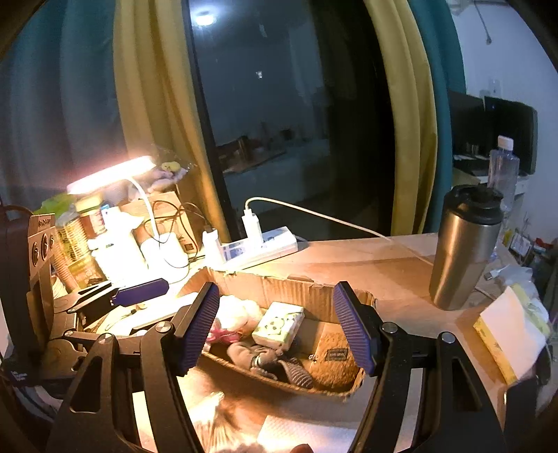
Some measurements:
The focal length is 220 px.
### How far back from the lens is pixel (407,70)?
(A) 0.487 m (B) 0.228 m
(A) 0.487 m

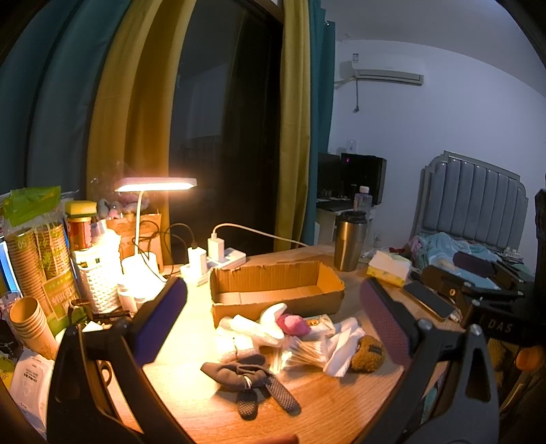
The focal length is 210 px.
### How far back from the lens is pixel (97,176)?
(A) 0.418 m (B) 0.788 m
(A) 0.418 m

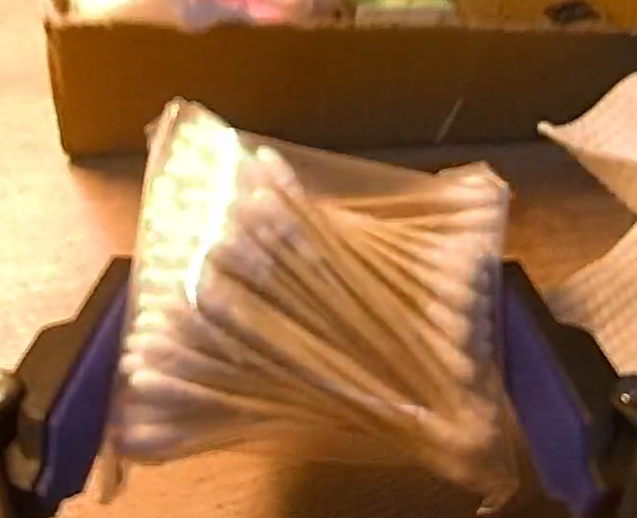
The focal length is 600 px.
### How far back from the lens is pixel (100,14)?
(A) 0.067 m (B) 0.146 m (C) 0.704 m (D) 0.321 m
(B) 0.146 m

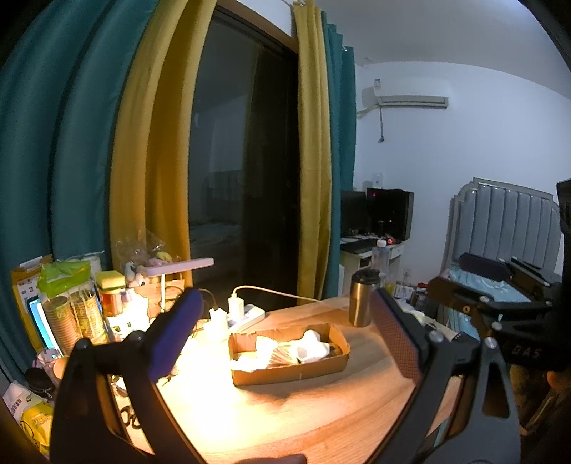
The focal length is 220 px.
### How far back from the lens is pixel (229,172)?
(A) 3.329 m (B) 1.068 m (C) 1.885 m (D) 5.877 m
(B) 1.068 m

